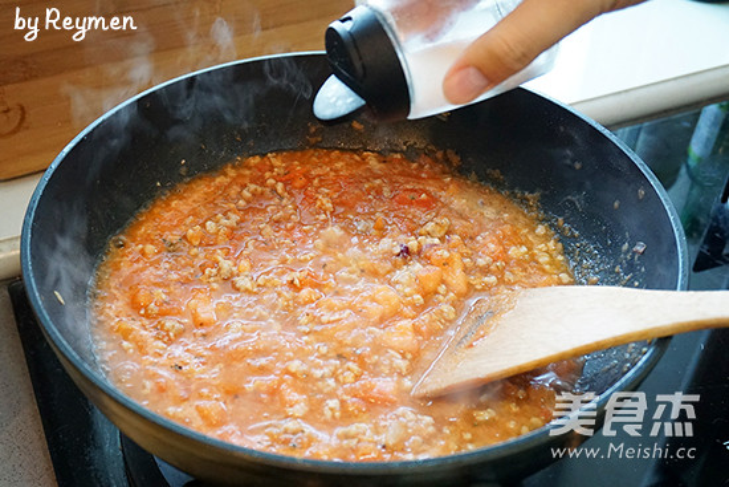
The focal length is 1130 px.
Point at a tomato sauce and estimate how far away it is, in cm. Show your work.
Position in the image: (320, 304)
Edges: (93, 308), (570, 280)
Span in pixels = √((570 - 93)² + (308 - 280)²) = 478 px
True span ≈ 21.8 cm
Distance = focal length · true span / span in pixels = 1130 · 21.8 / 478 = 51.5 cm
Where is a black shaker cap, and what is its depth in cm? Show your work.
Position in the image: (369, 63)
Edges: (343, 16), (399, 118)
Span in pixels = √((399 - 343)² + (118 - 16)²) = 116 px
True span ≈ 4.3 cm
Distance = focal length · true span / span in pixels = 1130 · 4.3 / 116 = 41.9 cm
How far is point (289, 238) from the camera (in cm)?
55.4
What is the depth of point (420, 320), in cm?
50.5
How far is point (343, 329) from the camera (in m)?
0.496
